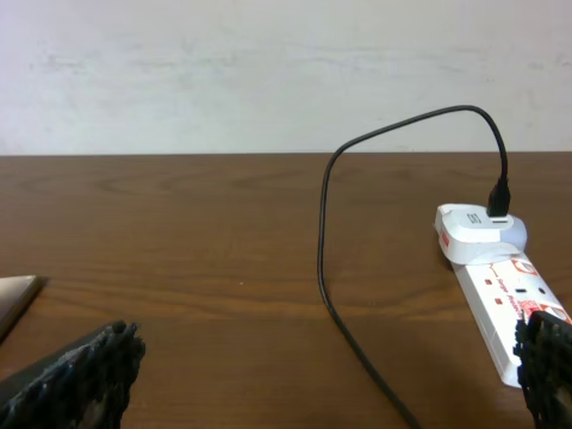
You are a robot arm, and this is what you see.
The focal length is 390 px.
Quick check: fingertips to the black plug at (498, 201), along the approach axis, how far?
1) 23.9 cm 2) 43.5 cm
Answer:
1
Does the black plug at (498, 201) appear on the right-hand side relative to the gripper?
1) No 2) Yes
Answer:
2
